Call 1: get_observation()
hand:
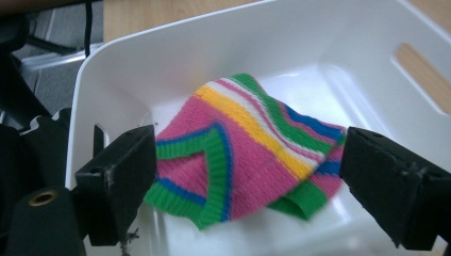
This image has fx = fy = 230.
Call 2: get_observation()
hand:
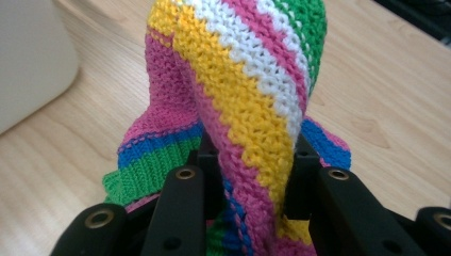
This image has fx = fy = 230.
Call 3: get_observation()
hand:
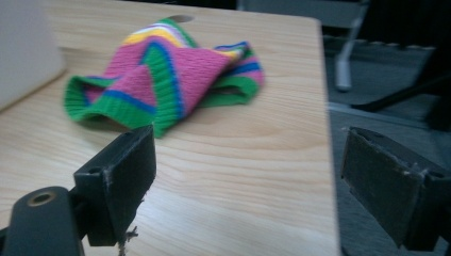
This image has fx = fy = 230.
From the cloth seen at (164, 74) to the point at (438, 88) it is 1.291 meters.
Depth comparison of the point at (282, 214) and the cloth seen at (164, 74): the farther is the cloth seen at (164, 74).
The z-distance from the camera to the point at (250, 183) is 0.159 meters.
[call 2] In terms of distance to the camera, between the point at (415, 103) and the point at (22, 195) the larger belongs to the point at (415, 103).
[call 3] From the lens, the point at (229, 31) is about 0.380 meters away.
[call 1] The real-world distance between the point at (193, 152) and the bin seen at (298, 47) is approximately 0.167 meters.
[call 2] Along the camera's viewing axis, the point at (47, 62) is 0.142 meters out.
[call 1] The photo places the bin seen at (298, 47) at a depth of 0.260 meters.
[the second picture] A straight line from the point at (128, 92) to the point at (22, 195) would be 0.092 meters long.
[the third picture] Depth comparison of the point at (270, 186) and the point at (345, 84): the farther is the point at (345, 84).
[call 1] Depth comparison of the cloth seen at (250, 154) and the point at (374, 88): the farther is the point at (374, 88).
